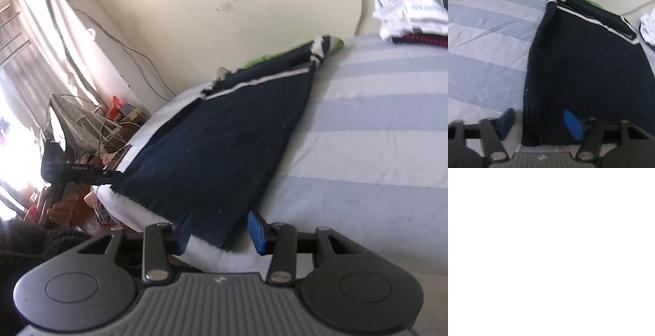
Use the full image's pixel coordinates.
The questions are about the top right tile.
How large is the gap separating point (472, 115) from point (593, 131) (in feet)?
0.393

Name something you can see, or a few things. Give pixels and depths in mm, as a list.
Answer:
- striped bedsheet [468,44]: 180 mm
- dark sweater [589,67]: 242 mm

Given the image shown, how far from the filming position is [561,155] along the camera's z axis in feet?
0.206

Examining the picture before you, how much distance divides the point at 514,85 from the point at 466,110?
0.066m

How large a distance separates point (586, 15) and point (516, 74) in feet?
0.938

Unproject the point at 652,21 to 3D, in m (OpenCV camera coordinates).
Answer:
(0.476, -0.281, 0.534)

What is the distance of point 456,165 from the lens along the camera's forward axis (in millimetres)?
47

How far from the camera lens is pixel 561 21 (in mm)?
290

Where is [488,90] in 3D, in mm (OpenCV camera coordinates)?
(-72, 8, 161)

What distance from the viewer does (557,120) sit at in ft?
0.557

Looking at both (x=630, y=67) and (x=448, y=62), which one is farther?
(x=630, y=67)

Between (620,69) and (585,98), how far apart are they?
0.122m

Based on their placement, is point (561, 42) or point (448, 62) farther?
point (561, 42)

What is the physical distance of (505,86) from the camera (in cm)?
17.4

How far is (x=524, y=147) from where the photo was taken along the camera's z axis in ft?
0.471

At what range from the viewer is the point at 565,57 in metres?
0.231

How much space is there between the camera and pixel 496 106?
0.511 ft

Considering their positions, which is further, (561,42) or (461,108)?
(561,42)
